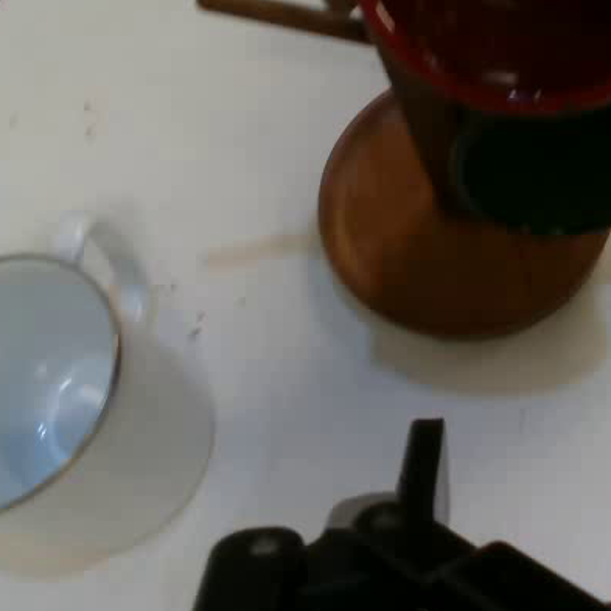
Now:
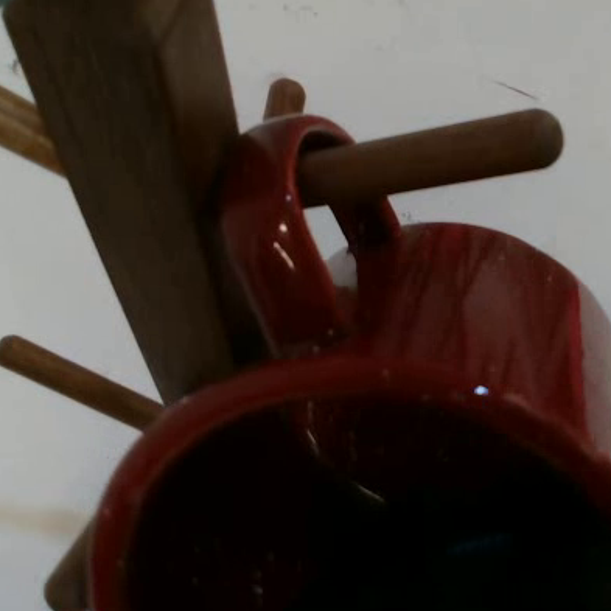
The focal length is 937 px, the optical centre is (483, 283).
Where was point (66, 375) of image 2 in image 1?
[252, 2]
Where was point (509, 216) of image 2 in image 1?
out of view
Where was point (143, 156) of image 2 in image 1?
out of view
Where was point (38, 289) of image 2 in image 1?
[181, 94]
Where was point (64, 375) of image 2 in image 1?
[251, 2]
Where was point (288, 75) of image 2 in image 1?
out of view
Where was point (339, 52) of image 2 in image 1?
out of view
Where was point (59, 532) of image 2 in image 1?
[286, 246]
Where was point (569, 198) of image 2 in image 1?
out of view
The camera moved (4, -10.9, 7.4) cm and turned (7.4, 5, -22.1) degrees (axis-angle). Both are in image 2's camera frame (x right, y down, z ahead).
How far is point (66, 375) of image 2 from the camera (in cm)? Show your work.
Same point in image 1: (252, 2)
Lens distortion: small
Without the rotation = (252, 2) rotated by (-7.4, -5, 22.1) degrees = (274, 43)
Shift in y = 43 − 375 = -332 px
Pixels from centre = 43 − 283 = -240 px
Depth = (focal length × move down − pixels from centre × move ahead) / shift = (937 × (-10.9) − (-240) × 7.4) / (-332) = (-10213.3 − (-1776)) / (-332) = -8437.3 / (-332) = 25.4 cm
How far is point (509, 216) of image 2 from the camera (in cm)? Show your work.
Same point in image 1: out of view, so can't triangulate
Depth by eye ≈ 51.0 cm
